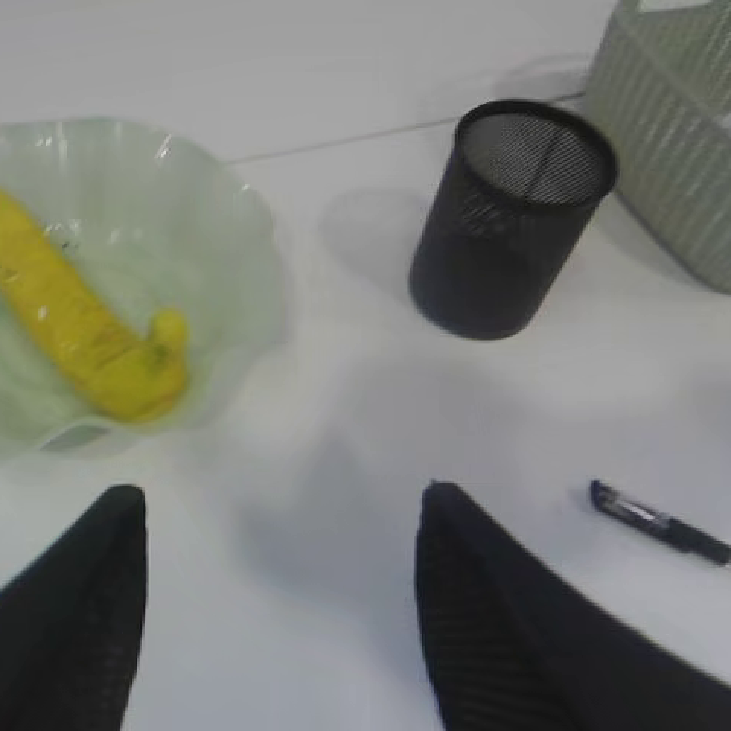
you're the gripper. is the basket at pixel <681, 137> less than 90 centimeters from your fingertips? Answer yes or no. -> yes
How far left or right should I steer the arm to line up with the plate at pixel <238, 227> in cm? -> It's 2.2 centimeters to the left.
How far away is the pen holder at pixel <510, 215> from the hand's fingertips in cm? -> 29.1 centimeters from the fingertips.
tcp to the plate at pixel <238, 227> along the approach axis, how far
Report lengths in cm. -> Approximately 31.1 centimeters.
